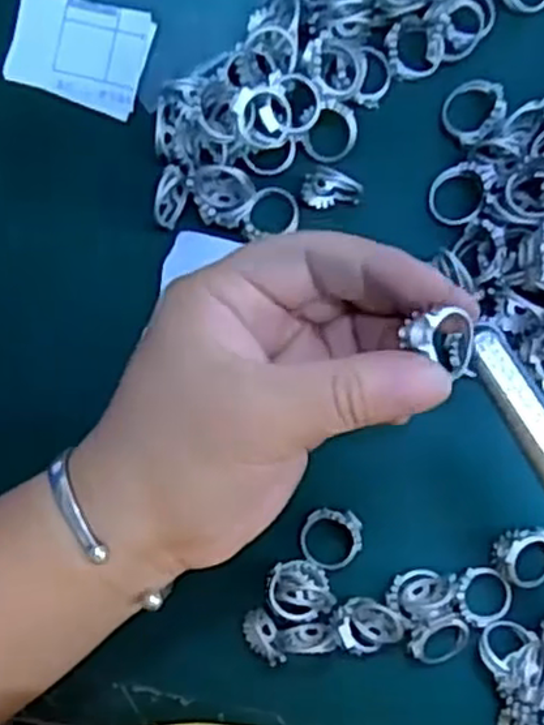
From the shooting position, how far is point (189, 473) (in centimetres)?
22.6

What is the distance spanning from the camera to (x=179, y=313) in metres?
0.242

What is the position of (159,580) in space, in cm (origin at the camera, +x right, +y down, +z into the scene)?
(-3.5, 6.9, 25.3)

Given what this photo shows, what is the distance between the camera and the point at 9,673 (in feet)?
0.804

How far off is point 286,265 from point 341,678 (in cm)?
15.9

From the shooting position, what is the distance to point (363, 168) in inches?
12.94

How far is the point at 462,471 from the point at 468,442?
11 millimetres

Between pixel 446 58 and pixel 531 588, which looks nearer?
pixel 531 588

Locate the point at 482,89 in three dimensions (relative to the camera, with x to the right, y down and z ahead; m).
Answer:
(0.076, -0.097, 0.327)

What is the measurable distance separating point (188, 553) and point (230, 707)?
0.305 ft

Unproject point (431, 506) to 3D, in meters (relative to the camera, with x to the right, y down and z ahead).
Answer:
(0.059, 0.055, 0.308)

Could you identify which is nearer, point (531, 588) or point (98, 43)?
point (531, 588)

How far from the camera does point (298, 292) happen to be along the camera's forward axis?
24.9 cm

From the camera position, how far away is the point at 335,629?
0.966ft

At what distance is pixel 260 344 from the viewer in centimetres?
25.0

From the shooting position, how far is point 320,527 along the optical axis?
0.310m

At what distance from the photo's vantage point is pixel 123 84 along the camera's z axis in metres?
0.338

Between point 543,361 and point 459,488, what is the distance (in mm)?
55

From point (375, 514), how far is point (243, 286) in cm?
11.2

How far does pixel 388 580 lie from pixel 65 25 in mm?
245
